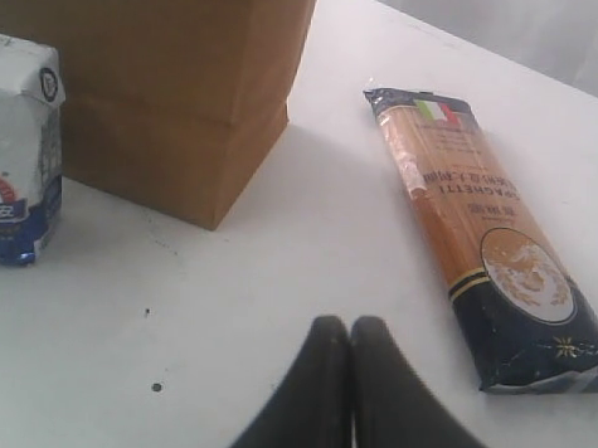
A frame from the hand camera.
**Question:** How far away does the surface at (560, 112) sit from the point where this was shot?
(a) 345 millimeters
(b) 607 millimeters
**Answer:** (b) 607 millimeters

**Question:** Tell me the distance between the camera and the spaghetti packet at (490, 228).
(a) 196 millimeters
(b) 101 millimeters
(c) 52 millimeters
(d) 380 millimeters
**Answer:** (d) 380 millimeters

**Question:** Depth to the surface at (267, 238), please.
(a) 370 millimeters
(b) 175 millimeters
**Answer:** (a) 370 millimeters

